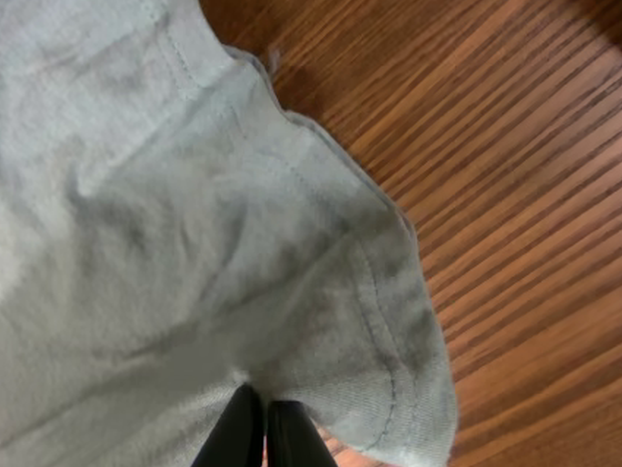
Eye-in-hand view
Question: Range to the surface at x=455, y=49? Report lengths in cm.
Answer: 16.0 centimeters

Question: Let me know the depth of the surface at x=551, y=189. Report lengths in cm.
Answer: 17.4 centimeters

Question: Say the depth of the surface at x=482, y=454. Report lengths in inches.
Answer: 8.7 inches

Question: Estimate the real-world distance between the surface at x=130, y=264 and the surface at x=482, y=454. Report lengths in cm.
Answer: 17.6 centimeters

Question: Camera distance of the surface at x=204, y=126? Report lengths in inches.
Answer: 6.7 inches

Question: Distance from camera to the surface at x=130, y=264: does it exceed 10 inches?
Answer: no

